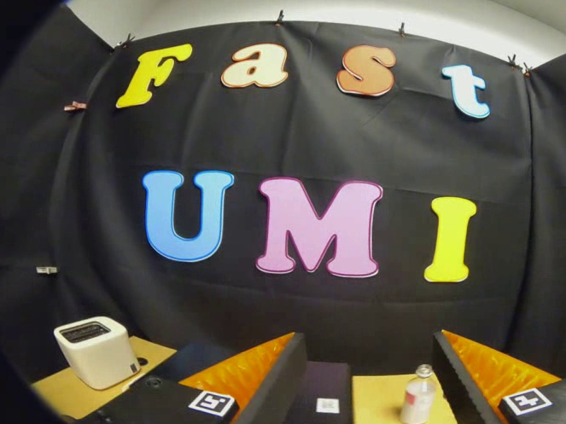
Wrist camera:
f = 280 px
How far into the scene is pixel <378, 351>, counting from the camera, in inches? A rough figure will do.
29

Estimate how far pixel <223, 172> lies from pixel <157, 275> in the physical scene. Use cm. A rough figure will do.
43

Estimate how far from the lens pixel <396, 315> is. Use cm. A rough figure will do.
73

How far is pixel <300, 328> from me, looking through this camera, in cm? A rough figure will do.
77

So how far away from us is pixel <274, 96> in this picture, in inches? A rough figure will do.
32

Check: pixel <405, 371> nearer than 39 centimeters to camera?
no

